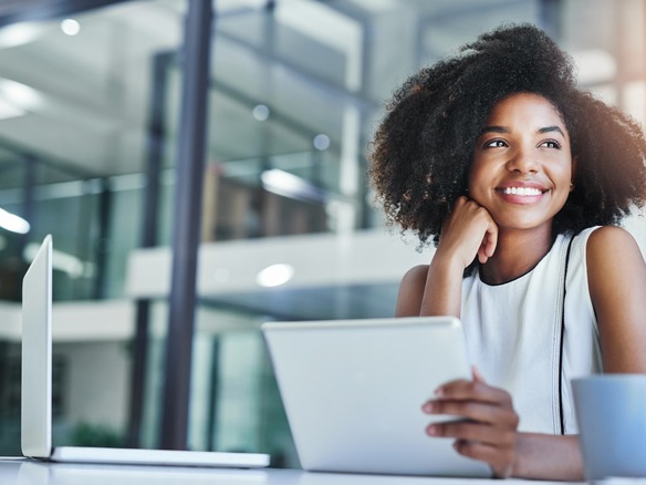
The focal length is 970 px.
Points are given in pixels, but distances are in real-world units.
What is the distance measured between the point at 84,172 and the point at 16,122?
412mm

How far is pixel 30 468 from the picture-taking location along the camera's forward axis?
1.18 meters

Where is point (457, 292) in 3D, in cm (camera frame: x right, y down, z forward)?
(21, 8, 154)

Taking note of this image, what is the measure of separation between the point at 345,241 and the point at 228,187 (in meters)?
0.55

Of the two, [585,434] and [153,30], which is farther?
[153,30]

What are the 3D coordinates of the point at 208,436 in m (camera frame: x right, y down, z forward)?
(-0.46, 0.78, 3.94)

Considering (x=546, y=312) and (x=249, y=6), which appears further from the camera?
(x=249, y=6)

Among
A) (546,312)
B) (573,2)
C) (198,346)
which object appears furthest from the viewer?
(198,346)

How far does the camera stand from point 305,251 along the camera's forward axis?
3.96 meters

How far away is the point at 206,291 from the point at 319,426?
114 inches

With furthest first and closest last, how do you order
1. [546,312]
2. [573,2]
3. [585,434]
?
[573,2], [546,312], [585,434]

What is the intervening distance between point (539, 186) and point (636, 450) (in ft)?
2.66

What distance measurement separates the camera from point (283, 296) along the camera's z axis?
13.0 ft

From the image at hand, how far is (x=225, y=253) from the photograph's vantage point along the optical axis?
4025 mm

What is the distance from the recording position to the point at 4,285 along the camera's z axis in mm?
4420

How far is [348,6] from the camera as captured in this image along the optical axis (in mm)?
3841

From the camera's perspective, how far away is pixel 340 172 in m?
3.89

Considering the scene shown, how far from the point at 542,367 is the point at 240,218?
259 cm

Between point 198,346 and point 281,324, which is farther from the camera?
point 198,346

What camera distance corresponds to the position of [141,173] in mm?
4161

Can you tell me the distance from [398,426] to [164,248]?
3.12 meters

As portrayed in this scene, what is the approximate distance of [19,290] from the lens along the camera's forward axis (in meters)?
4.42

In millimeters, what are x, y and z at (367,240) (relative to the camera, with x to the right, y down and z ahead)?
(174, -6, 3766)
